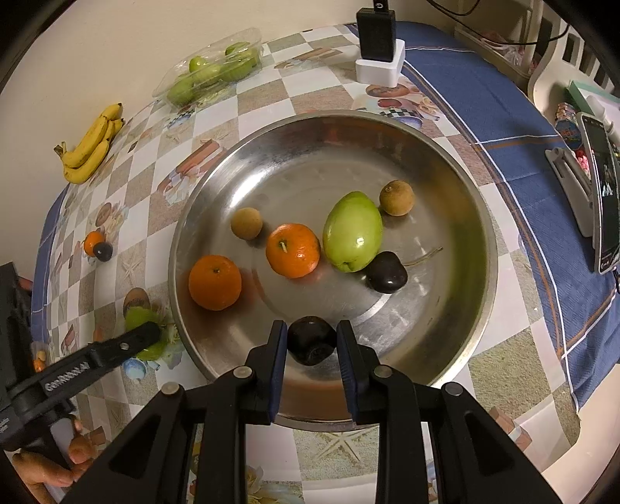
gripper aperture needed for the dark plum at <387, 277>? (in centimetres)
2.5 centimetres
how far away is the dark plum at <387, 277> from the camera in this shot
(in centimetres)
14.0 centimetres
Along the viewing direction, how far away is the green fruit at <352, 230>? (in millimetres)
135 millimetres
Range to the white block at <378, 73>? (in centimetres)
19.5 centimetres
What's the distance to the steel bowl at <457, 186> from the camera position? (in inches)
5.4 inches
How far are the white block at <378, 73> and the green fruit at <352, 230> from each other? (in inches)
8.4 inches
